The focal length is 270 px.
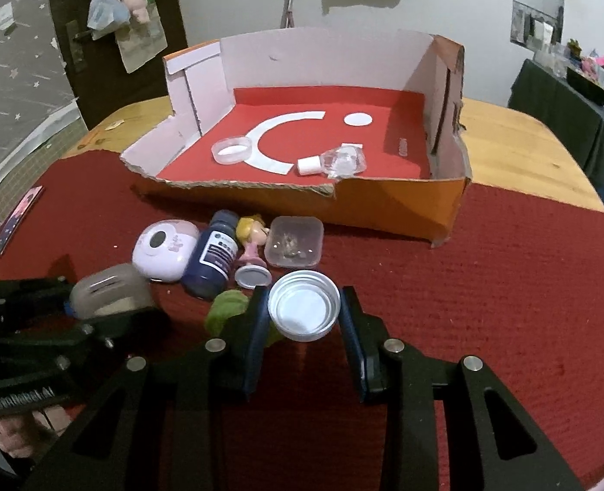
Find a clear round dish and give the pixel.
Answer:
[232, 150]

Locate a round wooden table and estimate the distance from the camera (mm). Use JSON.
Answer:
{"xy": [521, 145], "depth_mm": 241}

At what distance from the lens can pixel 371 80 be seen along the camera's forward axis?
0.263m

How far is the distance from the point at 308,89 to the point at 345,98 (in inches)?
1.89

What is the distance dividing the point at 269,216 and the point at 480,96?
1296 mm

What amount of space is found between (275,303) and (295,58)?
29.3 centimetres

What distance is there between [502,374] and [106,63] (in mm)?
1505

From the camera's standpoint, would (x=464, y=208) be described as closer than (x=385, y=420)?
No

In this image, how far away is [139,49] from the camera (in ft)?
2.833

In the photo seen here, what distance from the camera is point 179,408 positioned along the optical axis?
0.052 metres

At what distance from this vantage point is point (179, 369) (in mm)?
72

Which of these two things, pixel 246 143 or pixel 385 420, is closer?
pixel 385 420

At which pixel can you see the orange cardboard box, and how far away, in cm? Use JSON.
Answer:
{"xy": [391, 205], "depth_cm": 13.9}

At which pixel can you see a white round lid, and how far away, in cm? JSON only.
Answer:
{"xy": [305, 305], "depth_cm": 11.8}

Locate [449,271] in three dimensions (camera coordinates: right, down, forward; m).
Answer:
(0.091, 0.018, 0.148)

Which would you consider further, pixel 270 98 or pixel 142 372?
pixel 270 98

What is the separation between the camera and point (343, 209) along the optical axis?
0.493 feet

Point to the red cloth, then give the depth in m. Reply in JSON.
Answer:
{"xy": [499, 296], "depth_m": 0.132}

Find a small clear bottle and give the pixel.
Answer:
(335,162)

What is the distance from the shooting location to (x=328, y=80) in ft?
0.915

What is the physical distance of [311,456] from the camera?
9.6 centimetres

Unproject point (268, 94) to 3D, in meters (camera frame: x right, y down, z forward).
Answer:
(-0.044, -0.198, 0.311)

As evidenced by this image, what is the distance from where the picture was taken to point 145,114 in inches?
16.78
